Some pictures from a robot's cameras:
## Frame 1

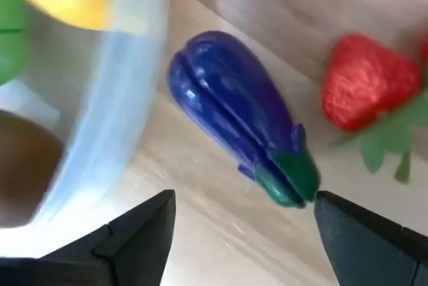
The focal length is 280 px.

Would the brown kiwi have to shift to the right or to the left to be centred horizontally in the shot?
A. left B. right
B
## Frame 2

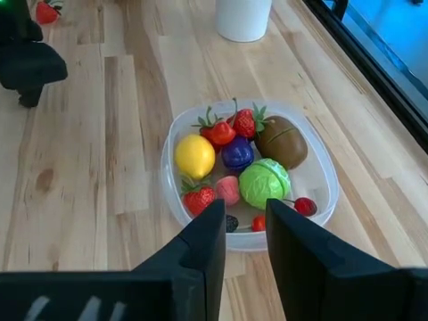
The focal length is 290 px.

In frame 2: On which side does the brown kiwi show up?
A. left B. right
B
